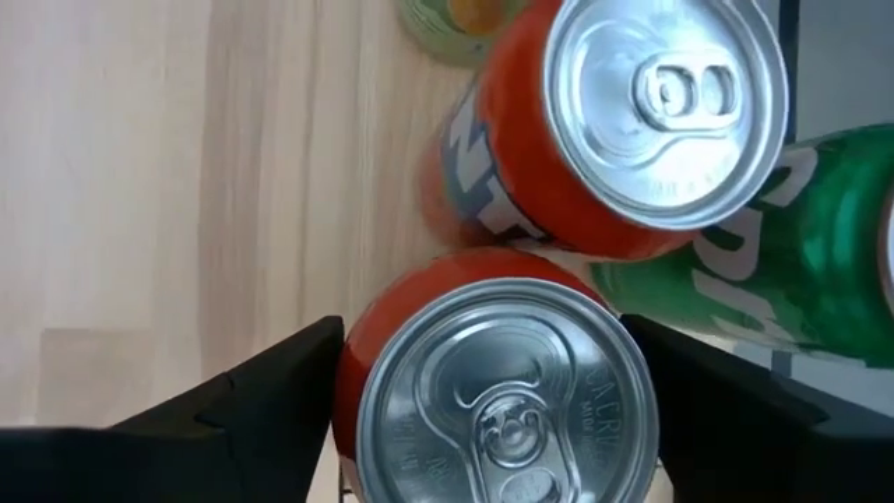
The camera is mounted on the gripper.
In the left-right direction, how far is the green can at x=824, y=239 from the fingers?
8.0 cm right
